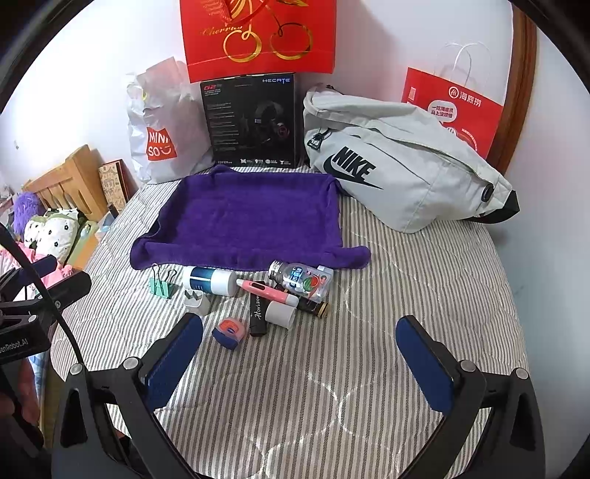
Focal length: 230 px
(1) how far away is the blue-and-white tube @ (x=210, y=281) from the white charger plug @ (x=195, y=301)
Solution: 1.4 inches.
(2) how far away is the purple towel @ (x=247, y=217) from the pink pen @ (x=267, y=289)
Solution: 6.7 inches.
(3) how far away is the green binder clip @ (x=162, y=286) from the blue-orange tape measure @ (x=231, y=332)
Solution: 5.5 inches.
